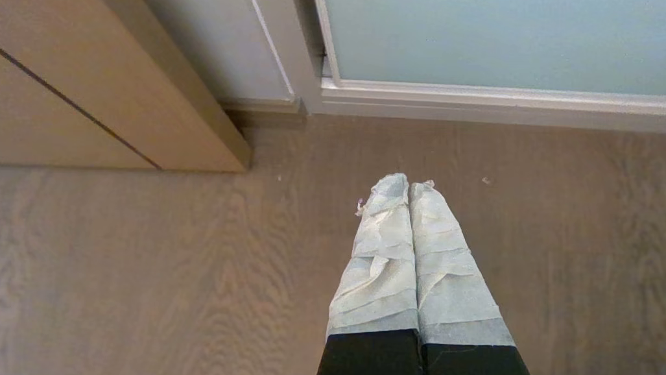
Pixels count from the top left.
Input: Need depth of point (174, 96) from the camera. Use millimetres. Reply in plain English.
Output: The range from the camera to point (174, 96) is 514 mm.
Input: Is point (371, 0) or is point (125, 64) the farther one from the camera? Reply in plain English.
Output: Ranking point (371, 0) and point (125, 64) by depth, the farther comes out as point (371, 0).
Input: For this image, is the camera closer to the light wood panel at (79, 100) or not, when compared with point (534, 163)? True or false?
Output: True
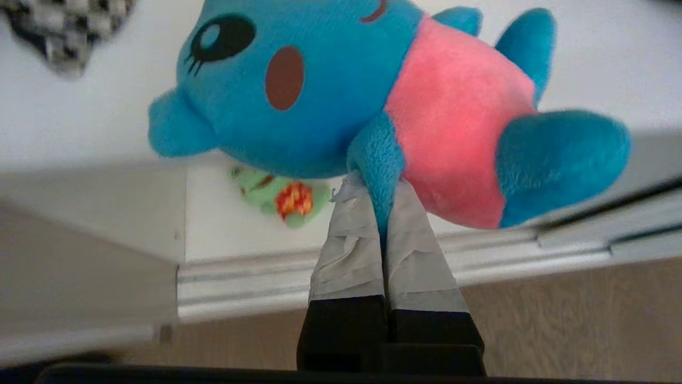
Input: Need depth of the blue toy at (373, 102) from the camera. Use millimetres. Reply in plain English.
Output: The range from the camera to the blue toy at (373, 102) is 118 mm.
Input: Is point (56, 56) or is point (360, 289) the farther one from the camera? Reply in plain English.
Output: Ranking point (56, 56) and point (360, 289) by depth, the farther comes out as point (56, 56).
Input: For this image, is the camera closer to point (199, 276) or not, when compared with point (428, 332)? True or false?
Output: False
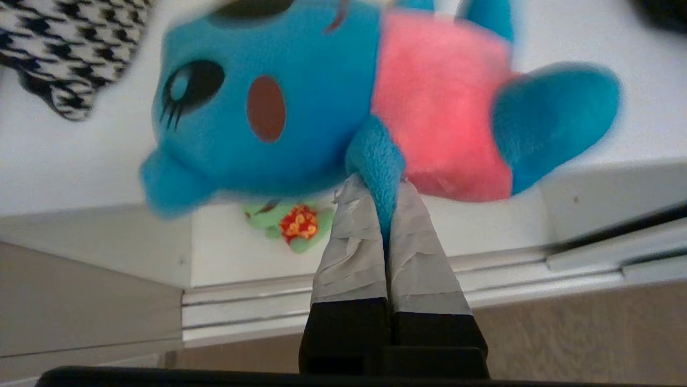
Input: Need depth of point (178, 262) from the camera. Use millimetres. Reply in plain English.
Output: The range from the camera to point (178, 262) is 637 mm.
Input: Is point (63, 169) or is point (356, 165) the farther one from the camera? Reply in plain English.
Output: Ranking point (63, 169) and point (356, 165) by depth, the farther comes out as point (63, 169).
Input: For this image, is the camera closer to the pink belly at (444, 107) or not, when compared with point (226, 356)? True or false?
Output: True
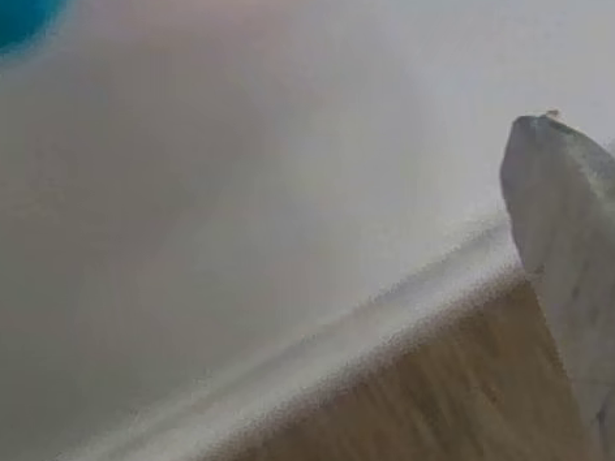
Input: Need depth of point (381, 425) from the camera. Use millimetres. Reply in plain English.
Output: The range from the camera to point (381, 425) is 764 mm.
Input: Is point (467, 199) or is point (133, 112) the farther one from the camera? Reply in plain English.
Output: Ranking point (467, 199) and point (133, 112) by depth, the farther comes out as point (467, 199).
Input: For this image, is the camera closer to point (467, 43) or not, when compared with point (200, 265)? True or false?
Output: False
